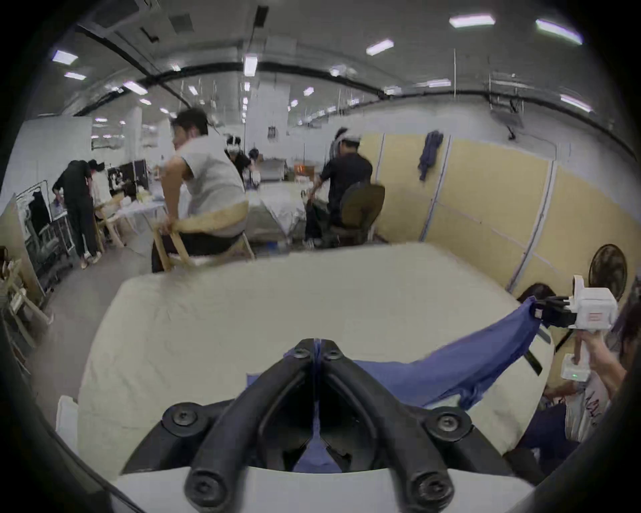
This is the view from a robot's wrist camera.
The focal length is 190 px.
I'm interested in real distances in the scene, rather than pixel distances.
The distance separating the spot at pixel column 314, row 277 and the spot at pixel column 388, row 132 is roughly 220.0 cm.
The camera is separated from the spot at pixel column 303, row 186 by 257.3 cm.
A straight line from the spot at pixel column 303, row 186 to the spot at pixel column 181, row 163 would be 213.6 cm long.
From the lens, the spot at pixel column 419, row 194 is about 172.0 cm away.
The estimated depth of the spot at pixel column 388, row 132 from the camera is 195.6 cm.
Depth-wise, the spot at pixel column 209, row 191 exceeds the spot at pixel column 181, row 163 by 22.2 cm.
